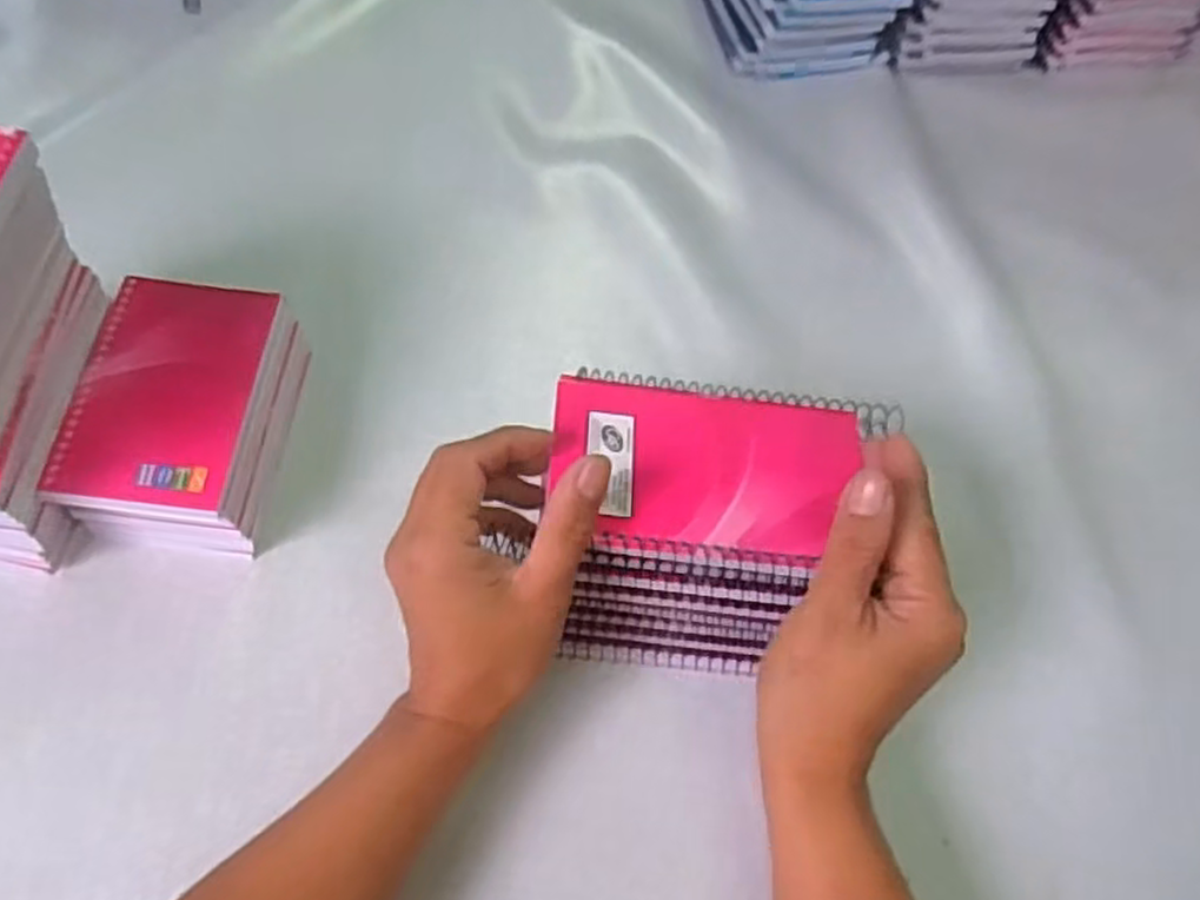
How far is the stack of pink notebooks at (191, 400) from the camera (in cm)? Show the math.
Edge pixels: (221, 288), (145, 544)
Actual span ≈ 13.2 cm
Span in the image = √((221 − 145)² + (544 − 288)²) = 267 px
Focal length ≈ 880 px
Depth = focal length × actual span / span in the image = 880 × 13.2 / 267 = 43.5 cm
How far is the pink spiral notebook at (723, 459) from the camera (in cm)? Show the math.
Edge pixels: (555, 391), (897, 430)
Actual span ≈ 14.4 cm
Span in the image = √((897 − 555)² + (430 − 391)²) = 344 px
Depth = focal length × actual span / span in the image = 880 × 14.4 / 344 = 36.8 cm
